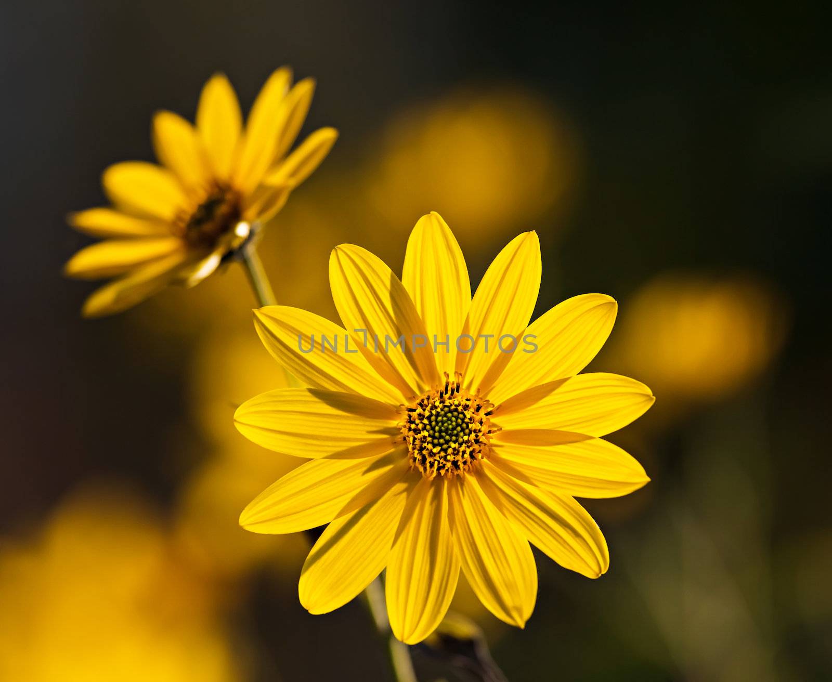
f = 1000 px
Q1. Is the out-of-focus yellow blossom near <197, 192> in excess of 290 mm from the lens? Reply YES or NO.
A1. NO

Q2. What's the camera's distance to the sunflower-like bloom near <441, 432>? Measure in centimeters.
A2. 17.2 cm

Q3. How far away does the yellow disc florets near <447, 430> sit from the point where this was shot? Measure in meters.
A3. 0.172 m

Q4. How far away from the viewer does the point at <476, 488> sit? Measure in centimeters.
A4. 16.4 cm

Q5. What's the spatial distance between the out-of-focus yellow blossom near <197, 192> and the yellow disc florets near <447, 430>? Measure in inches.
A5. 3.0 in

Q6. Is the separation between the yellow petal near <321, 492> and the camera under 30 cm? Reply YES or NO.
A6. YES

